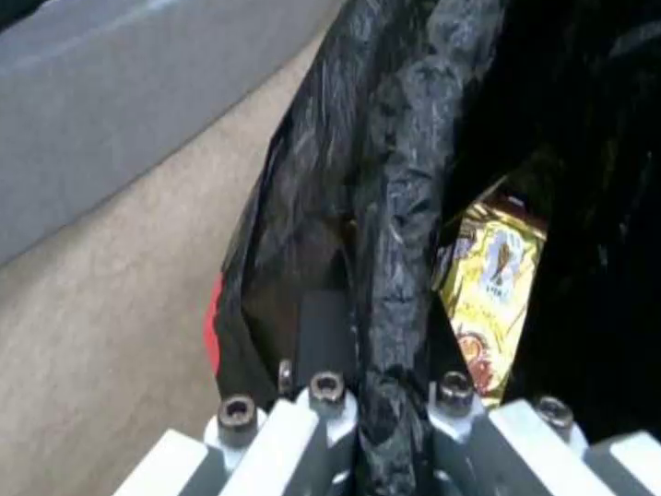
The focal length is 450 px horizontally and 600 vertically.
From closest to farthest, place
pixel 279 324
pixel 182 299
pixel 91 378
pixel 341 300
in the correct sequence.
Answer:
pixel 341 300
pixel 279 324
pixel 91 378
pixel 182 299

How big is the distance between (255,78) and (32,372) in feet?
1.365

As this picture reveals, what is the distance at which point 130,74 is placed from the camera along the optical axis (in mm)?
487

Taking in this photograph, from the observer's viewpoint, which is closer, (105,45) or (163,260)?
(105,45)

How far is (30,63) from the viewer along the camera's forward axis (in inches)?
15.67

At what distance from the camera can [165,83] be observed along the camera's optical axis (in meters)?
0.532

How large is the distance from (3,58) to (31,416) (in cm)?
24.6

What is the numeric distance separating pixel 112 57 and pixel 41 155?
102mm

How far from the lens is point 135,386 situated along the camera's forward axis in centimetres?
45.4

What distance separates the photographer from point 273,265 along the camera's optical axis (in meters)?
0.139

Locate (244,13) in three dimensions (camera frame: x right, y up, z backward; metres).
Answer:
(-0.109, 0.223, -0.582)

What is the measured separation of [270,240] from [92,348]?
40.6 centimetres

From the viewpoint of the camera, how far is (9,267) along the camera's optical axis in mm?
485

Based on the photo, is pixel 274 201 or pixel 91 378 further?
pixel 91 378

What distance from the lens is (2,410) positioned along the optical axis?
1.365ft

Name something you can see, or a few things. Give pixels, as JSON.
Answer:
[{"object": "crinkled black plastic bin liner", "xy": [395, 225]}]

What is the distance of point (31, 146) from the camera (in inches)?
17.16

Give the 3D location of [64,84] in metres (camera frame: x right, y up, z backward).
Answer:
(-0.255, 0.117, -0.431)
